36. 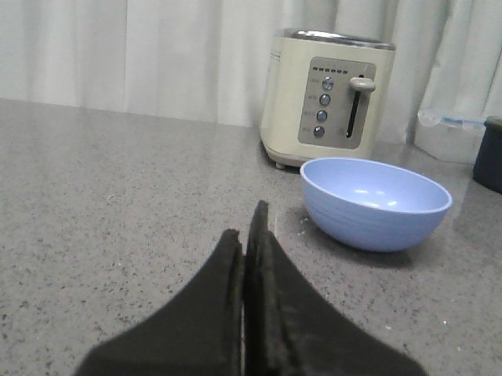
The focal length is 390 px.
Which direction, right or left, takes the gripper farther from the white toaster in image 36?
left
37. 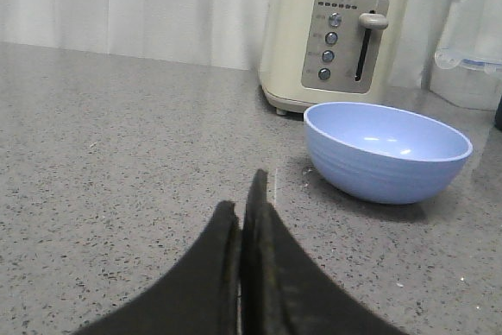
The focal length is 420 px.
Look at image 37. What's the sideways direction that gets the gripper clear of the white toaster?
left
